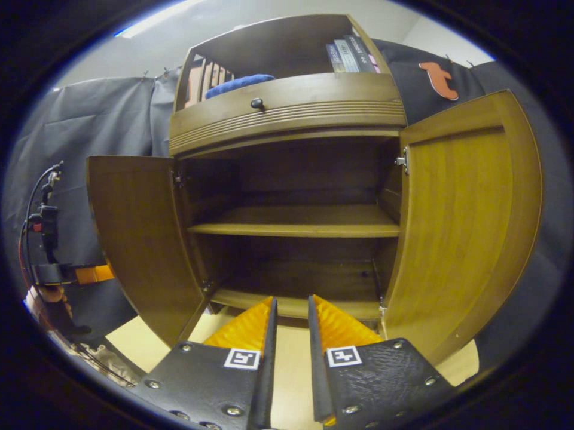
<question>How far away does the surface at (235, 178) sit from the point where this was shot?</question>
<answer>The camera is separated from the surface at (235, 178) by 63.4 centimetres.</answer>
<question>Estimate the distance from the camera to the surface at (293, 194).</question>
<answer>By my estimate, the surface at (293, 194) is 61.9 centimetres from the camera.</answer>
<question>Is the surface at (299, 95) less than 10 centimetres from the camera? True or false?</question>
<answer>false</answer>
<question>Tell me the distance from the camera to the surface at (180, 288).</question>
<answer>From the viewpoint of this photo, the surface at (180, 288) is 38.1 centimetres away.</answer>
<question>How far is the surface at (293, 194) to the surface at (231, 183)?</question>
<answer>distance from the surface at (293, 194) to the surface at (231, 183) is roughly 21.2 centimetres</answer>
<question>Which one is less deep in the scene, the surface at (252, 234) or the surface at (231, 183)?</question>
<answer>Comparing how far the surface at (252, 234) and the surface at (231, 183) are from the camera, the nearer is the surface at (252, 234).</answer>
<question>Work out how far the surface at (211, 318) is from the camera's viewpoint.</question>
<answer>The image puts the surface at (211, 318) at a depth of 51.6 centimetres.</answer>
